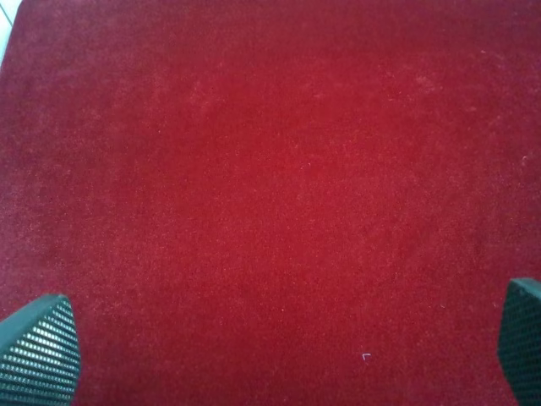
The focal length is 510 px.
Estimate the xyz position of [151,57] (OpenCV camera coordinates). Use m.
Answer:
(-0.124, -0.149, 0.530)

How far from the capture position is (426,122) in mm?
462

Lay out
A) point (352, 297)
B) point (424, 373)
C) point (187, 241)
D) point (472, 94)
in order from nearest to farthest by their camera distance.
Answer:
1. point (424, 373)
2. point (352, 297)
3. point (187, 241)
4. point (472, 94)

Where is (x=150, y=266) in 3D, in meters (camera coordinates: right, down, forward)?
(-0.095, 0.048, 0.403)

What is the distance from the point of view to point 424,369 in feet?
1.138

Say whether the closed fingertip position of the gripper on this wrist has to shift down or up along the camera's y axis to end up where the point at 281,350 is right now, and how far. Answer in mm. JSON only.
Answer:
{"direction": "down", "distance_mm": 74}

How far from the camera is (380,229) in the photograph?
0.406 m

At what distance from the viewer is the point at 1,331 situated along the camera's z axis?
99 millimetres

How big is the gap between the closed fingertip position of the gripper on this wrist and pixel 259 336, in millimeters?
256

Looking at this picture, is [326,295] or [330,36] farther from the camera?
[330,36]

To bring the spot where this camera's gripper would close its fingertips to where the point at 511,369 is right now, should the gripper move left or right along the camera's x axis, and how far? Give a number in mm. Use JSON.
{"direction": "right", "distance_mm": 49}

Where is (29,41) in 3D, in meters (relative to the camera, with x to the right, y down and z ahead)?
(-0.260, -0.173, 0.555)

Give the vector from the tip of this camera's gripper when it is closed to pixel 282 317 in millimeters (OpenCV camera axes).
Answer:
(3, 54, 253)

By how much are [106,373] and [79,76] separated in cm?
30.5

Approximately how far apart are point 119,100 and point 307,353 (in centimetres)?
30.3

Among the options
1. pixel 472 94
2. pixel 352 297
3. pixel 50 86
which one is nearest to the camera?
pixel 352 297

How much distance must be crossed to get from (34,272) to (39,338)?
0.335 meters

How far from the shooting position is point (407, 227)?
40.6cm

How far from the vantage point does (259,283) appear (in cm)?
38.9

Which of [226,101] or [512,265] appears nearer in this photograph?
[512,265]

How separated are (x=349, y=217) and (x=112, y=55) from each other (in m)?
0.305

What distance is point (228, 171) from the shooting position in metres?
0.448

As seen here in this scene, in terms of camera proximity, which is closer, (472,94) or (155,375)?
(155,375)

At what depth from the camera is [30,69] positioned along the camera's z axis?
0.531 metres

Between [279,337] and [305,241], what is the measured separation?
7.9 cm

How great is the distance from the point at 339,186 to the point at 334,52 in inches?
6.37

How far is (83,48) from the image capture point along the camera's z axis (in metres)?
0.544
